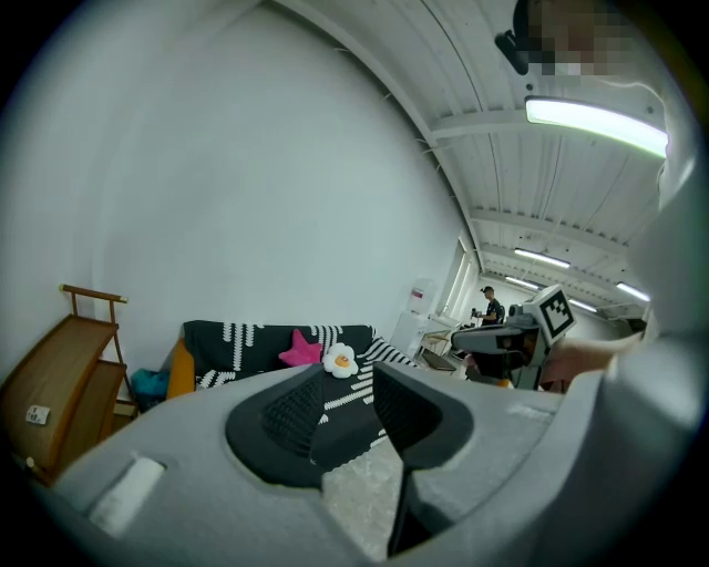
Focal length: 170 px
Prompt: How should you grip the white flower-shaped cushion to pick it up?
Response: Gently pinch its soft edge.

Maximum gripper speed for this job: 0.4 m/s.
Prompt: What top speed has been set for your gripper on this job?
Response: The top speed set for the gripper is 0.4 m/s.

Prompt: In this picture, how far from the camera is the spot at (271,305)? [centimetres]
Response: 100.6 centimeters.

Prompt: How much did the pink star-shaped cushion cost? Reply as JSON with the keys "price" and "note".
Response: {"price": null, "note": "The photo doesn't show what the cushion cost, so I can't tell."}

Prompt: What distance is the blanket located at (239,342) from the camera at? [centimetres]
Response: Roughly 84.3 centimeters from the viewpoint.

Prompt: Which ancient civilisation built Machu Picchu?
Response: Machu Picchu was built by the Inca in the 15th century.

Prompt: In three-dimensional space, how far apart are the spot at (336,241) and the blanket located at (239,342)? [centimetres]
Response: roughly 92.2 centimeters

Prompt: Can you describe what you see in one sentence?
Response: Past a gripper's dark jaws is a sofa with a black-and-white patterned cover and two cushions against a pale wall, with a wooden item on the left, another hand-held gripper device on the right and a person in the background.

